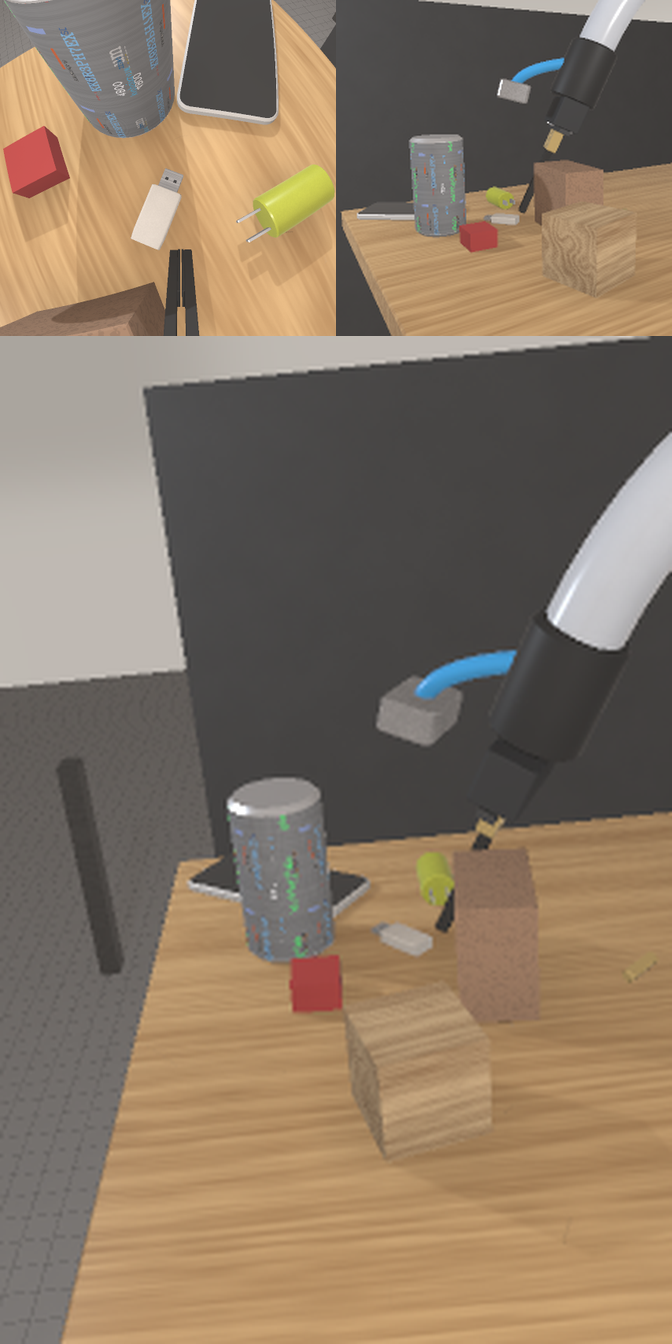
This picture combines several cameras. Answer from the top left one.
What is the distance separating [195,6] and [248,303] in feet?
0.76

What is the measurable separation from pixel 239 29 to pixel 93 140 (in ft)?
0.47

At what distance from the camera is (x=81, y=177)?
0.552 ft

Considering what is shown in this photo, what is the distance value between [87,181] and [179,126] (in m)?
0.07

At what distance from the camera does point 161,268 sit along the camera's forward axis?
151mm

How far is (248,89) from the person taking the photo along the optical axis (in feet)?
0.56

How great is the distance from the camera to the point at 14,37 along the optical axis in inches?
51.36

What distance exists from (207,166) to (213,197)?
0.02 meters

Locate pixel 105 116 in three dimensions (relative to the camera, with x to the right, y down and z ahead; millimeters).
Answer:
(-35, -28, 138)

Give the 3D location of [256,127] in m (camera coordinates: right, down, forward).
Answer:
(0.060, -0.028, 0.171)

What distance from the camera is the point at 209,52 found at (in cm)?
18.0

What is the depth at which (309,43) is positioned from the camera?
190 millimetres

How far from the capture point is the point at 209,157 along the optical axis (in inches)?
6.59

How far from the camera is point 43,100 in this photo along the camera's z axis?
0.612 feet

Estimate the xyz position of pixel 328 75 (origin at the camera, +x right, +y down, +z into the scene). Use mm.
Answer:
(134, -78, 181)

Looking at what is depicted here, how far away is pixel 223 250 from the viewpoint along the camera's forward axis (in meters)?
0.15
